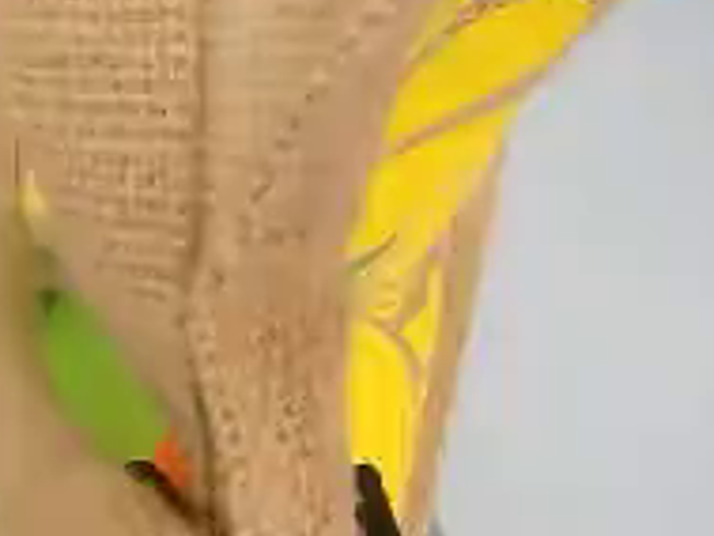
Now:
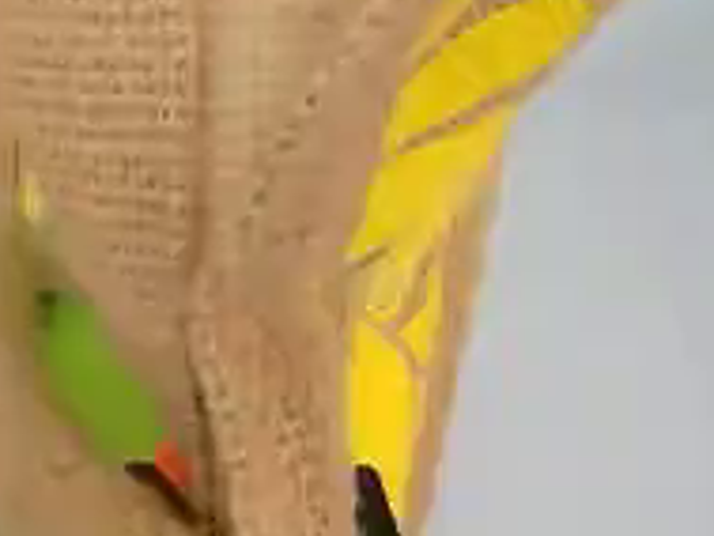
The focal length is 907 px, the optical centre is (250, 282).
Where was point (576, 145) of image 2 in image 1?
[626, 50]
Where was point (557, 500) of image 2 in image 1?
[610, 452]
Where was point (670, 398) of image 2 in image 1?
out of view
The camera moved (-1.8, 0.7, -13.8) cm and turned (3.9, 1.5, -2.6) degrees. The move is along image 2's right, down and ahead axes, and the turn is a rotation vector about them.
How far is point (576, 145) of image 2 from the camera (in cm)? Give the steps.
Same point in image 1: (626, 50)
Lens distortion: small
Without the rotation = (626, 50) rotated by (-3.9, -1.5, 2.6) degrees = (602, 133)
Shift in x = 602 - 576 = 26 px
Pixels from centre = 602 - 250 = 352 px
Depth = (focal length * move right - pixels from centre * move ahead) / shift = (907 * (-1.8) - 352 * (-13.8)) / 26 = (-1632.6 - (-4857.6)) / 26 = 3225 / 26 = 124.0 cm
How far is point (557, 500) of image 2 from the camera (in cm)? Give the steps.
Same point in image 1: (610, 452)
Lens distortion: small
Without the rotation = (610, 452) rotated by (-3.9, -1.5, 2.6) degrees = (579, 531)
Shift in y = 531 - 500 = 31 px
Pixels from centre = 531 - 282 = 249 px
Depth = (focal length * move down - pixels from centre * move ahead) / shift = (907 * 0.7 - 249 * (-13.8)) / 31 = (634.9 - (-3436.2)) / 31 = 4071.1 / 31 = 131.3 cm
